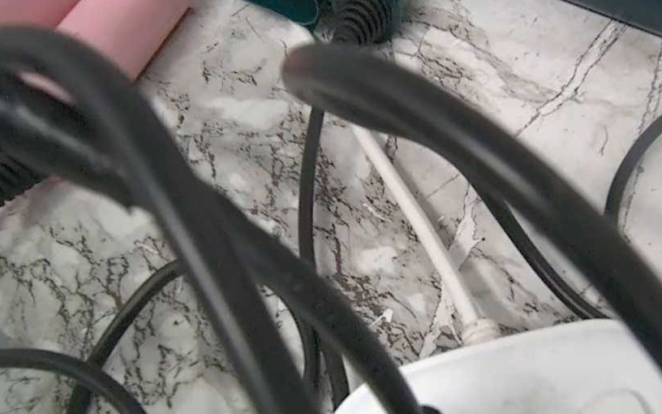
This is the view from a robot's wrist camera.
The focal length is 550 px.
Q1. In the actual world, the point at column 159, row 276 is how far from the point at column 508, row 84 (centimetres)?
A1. Looks like 14.2 cm.

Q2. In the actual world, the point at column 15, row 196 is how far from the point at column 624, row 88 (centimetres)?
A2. Looks like 23.7 cm.

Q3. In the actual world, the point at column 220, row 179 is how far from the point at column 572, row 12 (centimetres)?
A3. Looks like 15.7 cm.

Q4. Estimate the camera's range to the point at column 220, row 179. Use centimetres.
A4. Roughly 22.4 cm.

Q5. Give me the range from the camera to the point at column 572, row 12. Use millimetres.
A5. Estimated at 228 mm.

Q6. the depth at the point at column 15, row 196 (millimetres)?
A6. Approximately 247 mm.

